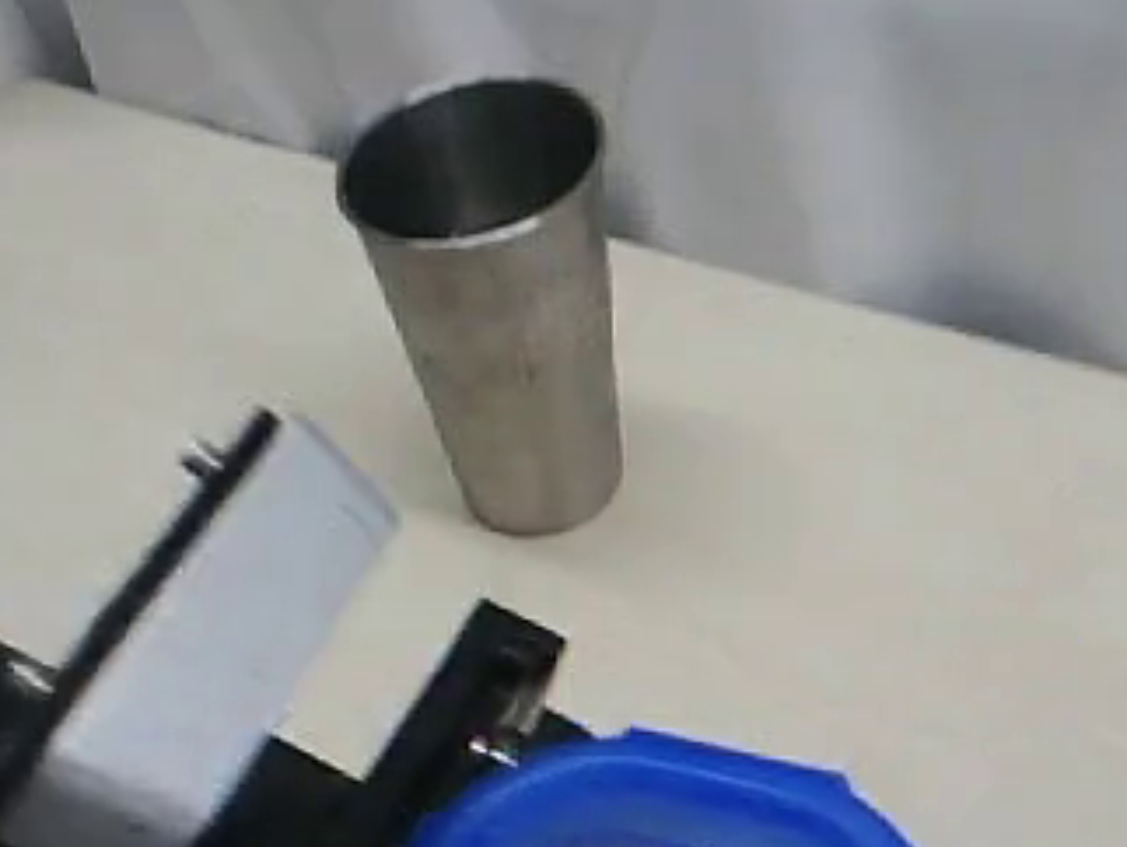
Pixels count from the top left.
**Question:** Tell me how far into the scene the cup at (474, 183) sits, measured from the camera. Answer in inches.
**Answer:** 24.6 inches.

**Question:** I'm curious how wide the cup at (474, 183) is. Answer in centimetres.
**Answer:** 7.3 centimetres.

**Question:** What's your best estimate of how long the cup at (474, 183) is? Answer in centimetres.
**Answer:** 16.1 centimetres.

